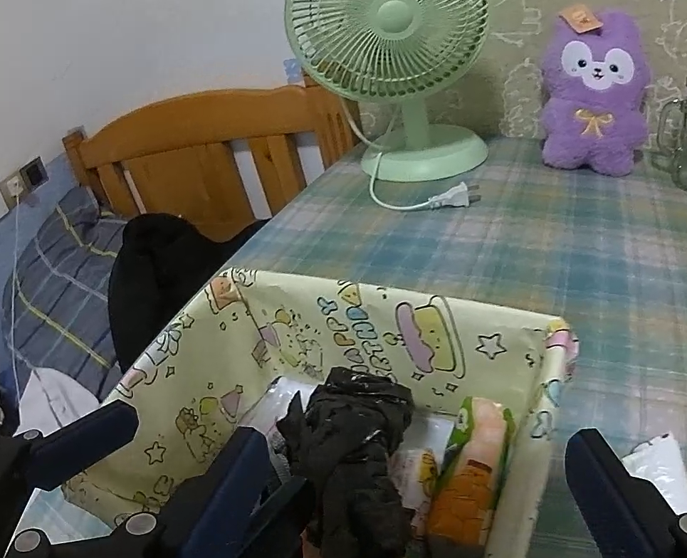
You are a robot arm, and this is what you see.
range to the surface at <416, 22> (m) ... 0.38
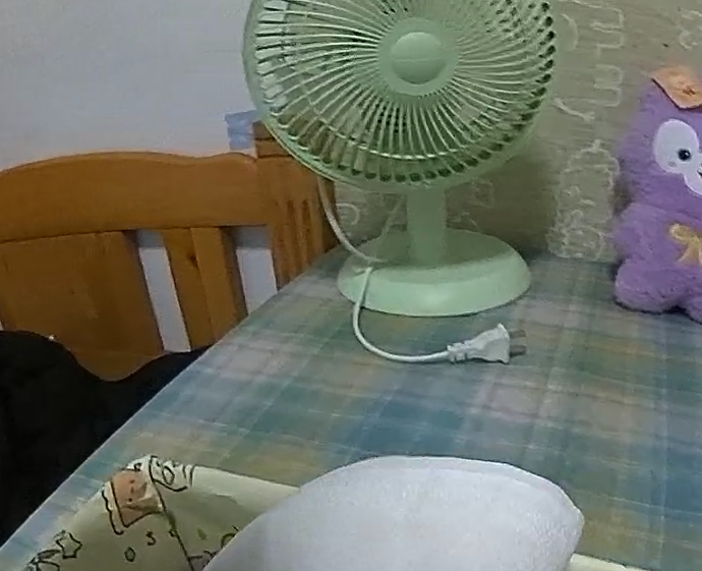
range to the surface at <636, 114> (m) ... 0.51
